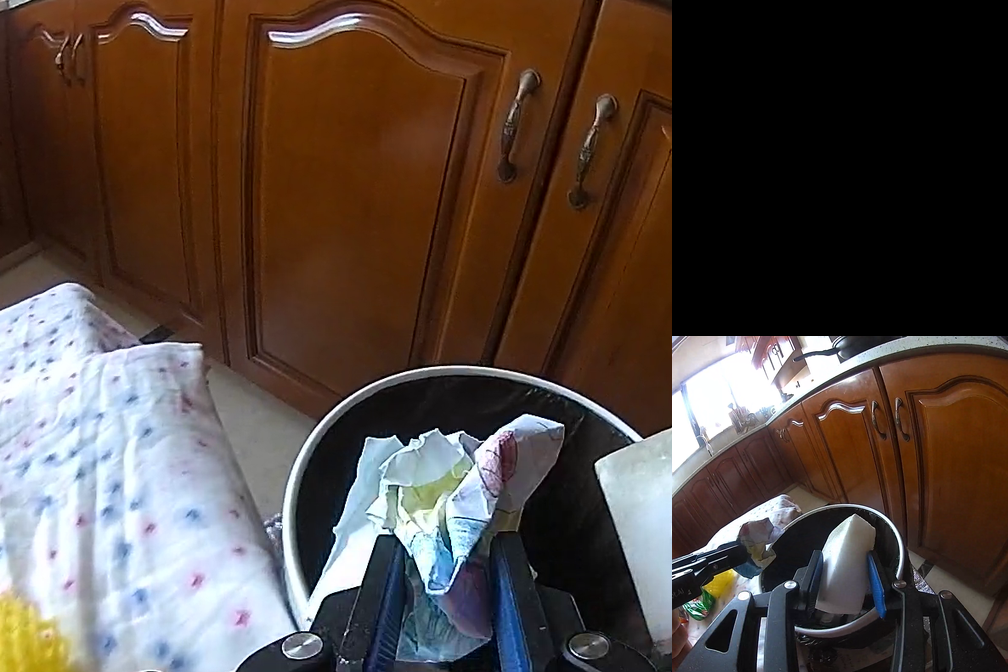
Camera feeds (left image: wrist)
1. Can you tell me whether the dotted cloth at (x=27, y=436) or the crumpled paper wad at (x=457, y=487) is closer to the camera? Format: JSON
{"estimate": "crumpled paper wad"}
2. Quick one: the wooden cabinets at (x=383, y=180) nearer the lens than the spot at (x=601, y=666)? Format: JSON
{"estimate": false}
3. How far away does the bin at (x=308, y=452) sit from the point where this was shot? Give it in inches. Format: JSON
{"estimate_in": 8.7}
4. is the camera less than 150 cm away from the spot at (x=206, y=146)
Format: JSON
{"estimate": true}
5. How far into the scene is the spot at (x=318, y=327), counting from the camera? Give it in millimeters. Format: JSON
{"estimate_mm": 728}
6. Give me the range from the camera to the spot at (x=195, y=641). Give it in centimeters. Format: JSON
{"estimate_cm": 17.5}
